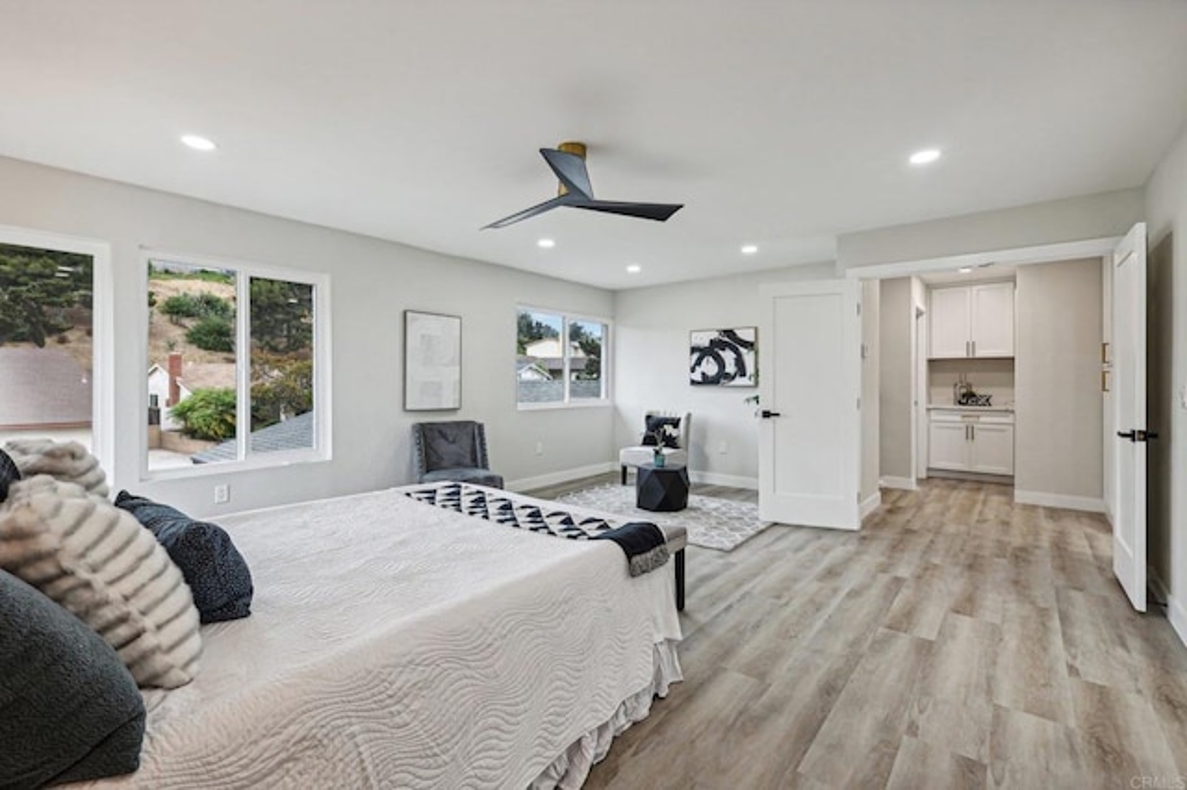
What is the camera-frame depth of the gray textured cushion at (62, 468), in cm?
181.8
